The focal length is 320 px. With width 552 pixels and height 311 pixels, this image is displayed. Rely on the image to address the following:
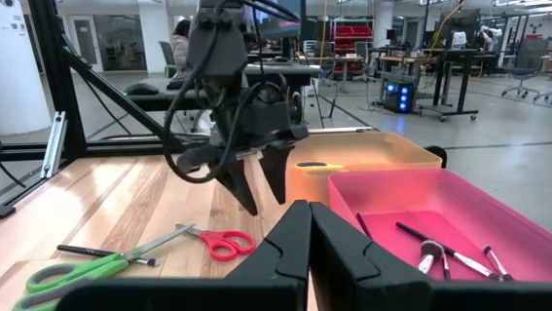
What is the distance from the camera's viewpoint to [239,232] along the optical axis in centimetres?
41.7

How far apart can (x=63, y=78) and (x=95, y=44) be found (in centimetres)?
487.2

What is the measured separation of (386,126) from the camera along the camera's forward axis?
160.60 inches

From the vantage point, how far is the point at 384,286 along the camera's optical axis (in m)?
0.05

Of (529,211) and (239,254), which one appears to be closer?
(239,254)

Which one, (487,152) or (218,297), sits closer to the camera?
(218,297)

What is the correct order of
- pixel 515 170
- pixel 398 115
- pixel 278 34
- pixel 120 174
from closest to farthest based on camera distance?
pixel 120 174
pixel 278 34
pixel 515 170
pixel 398 115

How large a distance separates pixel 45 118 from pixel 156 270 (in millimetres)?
3969

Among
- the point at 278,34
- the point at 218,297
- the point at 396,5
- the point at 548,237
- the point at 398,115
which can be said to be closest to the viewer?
the point at 218,297

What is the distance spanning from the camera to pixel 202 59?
0.33 meters

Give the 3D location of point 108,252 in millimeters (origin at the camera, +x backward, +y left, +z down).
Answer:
(-380, 203, 118)

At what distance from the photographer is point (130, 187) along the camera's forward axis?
1.860ft

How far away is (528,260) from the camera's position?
13.21 inches

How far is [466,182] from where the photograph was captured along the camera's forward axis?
42.7 cm

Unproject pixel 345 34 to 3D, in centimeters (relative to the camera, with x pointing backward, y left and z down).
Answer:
(-508.0, -111.5, -194.6)

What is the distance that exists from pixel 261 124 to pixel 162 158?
0.42 metres

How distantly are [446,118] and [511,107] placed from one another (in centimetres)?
150.6

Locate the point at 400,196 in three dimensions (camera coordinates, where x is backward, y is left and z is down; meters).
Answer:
(-0.472, -0.188, 0.062)

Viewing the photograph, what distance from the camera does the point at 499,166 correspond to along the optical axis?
2777mm

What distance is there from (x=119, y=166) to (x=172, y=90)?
25.99 inches

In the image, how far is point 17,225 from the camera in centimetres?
45.0

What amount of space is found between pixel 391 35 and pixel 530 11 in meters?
2.24

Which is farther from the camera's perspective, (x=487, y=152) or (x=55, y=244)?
(x=487, y=152)
